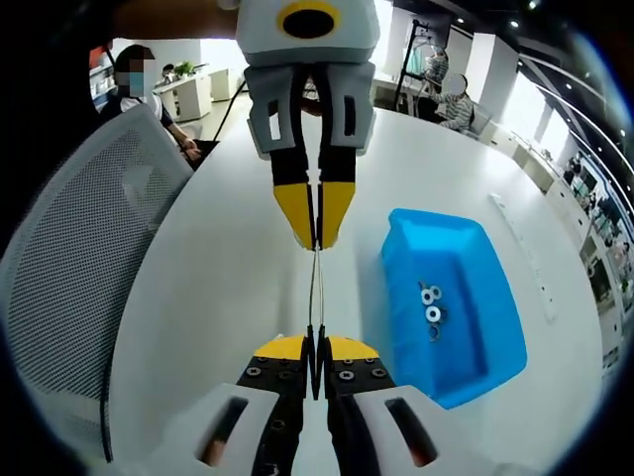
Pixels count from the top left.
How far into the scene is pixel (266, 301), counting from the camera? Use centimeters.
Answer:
The camera is 17.0 cm from pixel (266, 301).
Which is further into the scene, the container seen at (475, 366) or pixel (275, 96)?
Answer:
The container seen at (475, 366) is further.
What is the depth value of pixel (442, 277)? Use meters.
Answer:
About 0.197 m from the camera.
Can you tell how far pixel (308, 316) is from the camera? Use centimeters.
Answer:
Pixel (308, 316) sits about 16.6 cm away.
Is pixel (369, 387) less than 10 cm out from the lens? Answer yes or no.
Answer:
yes
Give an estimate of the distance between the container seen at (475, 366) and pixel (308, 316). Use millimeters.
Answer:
Approximately 175 mm.
